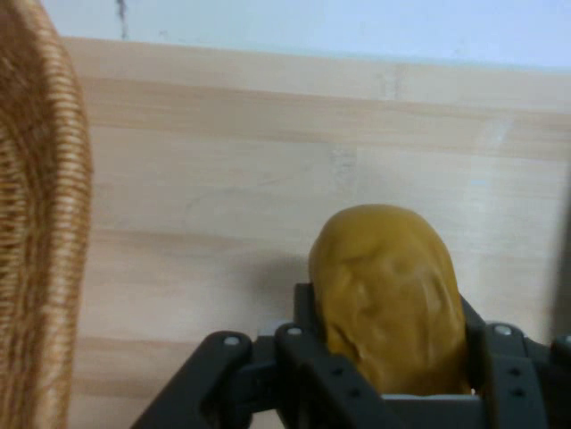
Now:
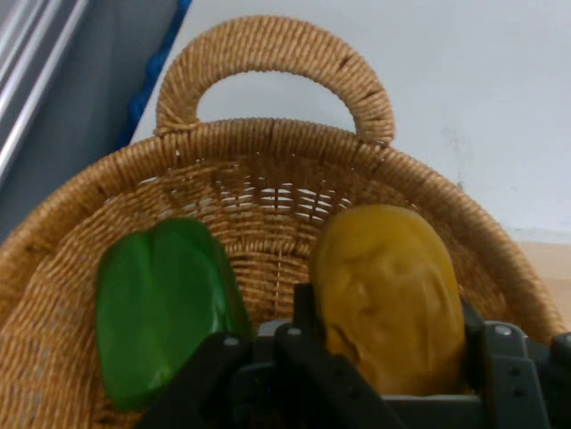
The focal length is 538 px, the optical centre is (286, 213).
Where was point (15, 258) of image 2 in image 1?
out of view
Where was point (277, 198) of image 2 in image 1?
out of view
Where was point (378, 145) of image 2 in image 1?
out of view
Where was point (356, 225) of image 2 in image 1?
moved
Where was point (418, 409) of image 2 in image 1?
on the gripper
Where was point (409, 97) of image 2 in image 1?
out of view
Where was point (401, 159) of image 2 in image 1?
out of view
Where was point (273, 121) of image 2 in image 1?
out of view
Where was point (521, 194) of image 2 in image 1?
[183, 0]
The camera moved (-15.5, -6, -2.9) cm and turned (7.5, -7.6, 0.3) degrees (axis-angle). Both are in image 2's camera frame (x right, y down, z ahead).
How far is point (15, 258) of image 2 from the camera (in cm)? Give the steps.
Match in image 1: out of view, so can't triangulate
Depth by eye ≈ 24.4 cm
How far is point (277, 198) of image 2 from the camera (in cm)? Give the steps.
Match in image 1: out of view, so can't triangulate
Depth by eye ≈ 29.6 cm
